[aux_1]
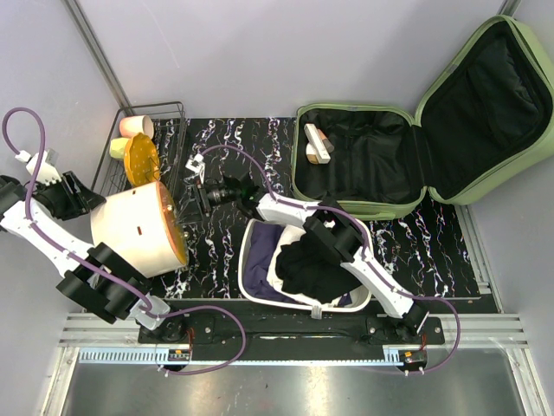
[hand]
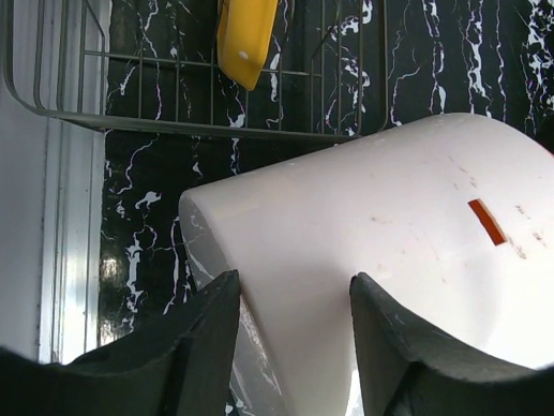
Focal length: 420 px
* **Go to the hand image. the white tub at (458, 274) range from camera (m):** 0.164
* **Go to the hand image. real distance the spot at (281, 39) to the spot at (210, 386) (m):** 0.376
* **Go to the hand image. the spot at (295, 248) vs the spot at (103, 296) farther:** spot at (103, 296)
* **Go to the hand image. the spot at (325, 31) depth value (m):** 0.430
